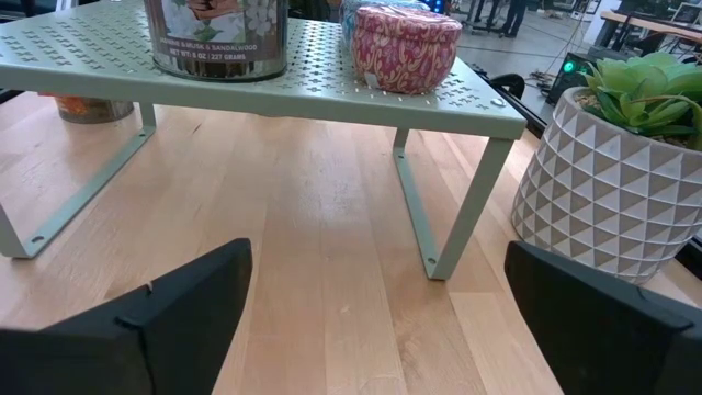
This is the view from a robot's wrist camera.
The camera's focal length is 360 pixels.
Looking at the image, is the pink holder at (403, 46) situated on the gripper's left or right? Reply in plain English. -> The side of the gripper that the pink holder at (403, 46) is on is the right.
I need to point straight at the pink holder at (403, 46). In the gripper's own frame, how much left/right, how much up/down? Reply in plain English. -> The sideways and vertical offset from the gripper's axis to the pink holder at (403, 46) is 1.6 centimeters right and 6.5 centimeters up.
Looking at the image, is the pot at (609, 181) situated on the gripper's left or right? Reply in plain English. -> The side of the gripper that the pot at (609, 181) is on is the right.
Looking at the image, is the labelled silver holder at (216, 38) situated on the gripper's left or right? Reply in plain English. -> The side of the gripper that the labelled silver holder at (216, 38) is on is the left.
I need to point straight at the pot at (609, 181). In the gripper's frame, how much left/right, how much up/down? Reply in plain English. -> The alignment correction needed for the pot at (609, 181) in the gripper frame is 17.2 centimeters right and 2.1 centimeters down.
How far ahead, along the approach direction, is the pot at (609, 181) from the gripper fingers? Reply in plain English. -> The fingertips would draw level with the pot at (609, 181) after a forward move of 14.3 centimeters.
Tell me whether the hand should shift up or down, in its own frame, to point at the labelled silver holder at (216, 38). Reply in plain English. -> To aim directly at the labelled silver holder at (216, 38), the end effector must shift, in its own frame, up.
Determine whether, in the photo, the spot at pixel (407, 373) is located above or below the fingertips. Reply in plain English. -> In the photo, the spot at pixel (407, 373) is below the fingertips.
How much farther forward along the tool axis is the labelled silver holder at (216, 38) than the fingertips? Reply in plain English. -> Moving straight along its axis, the tool tip reaches the level of the labelled silver holder at (216, 38) after 9.2 centimeters.
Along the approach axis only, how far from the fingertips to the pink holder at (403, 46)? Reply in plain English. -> Depth-wise, along the approach, the pink holder at (403, 46) lies in front of the fingers by 10.7 centimeters.
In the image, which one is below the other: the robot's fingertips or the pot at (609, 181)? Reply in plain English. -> In the image, the robot's fingertips are below the pot at (609, 181).
